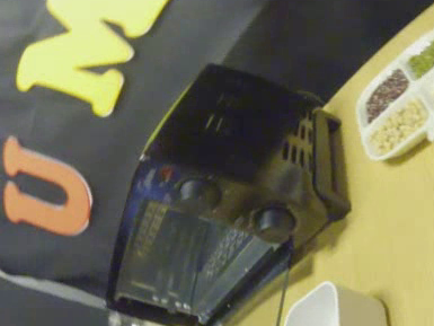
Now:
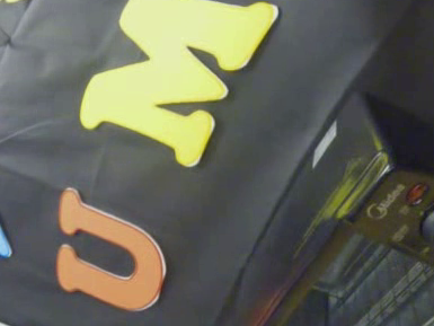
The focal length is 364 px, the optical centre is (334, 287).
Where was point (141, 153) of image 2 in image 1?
[66, 108]
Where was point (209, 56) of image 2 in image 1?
[117, 26]
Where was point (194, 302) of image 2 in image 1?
[115, 227]
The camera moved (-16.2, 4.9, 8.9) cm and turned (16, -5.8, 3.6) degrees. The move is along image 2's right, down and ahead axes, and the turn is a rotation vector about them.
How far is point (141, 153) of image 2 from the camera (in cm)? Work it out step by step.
Same point in image 1: (66, 108)
Lens distortion: too large to triangulate
Depth by eye ≈ 55.2 cm
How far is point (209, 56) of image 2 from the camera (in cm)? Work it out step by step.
Same point in image 1: (117, 26)
Lens distortion: too large to triangulate
Depth by eye ≈ 44.6 cm
